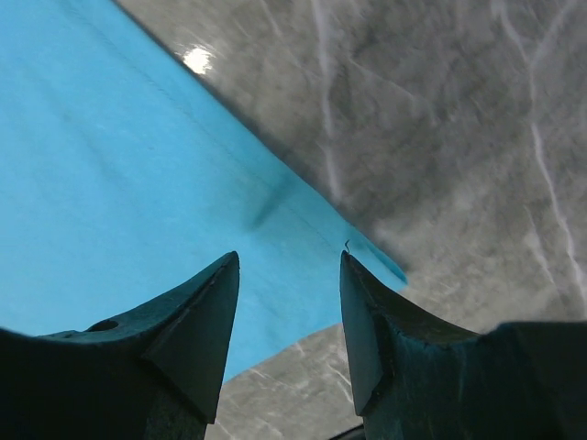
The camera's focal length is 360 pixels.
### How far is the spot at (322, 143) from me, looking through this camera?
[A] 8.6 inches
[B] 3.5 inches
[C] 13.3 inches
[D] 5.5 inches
[D] 5.5 inches

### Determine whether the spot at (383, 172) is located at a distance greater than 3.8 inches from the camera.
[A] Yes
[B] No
[A] Yes

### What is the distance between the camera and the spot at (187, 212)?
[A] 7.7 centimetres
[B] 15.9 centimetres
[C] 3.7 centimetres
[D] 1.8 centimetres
[B] 15.9 centimetres

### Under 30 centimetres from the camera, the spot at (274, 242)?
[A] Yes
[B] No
[A] Yes

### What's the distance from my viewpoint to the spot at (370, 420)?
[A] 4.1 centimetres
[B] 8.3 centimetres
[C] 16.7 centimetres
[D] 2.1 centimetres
[B] 8.3 centimetres

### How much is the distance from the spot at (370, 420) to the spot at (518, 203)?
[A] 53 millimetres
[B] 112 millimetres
[B] 112 millimetres

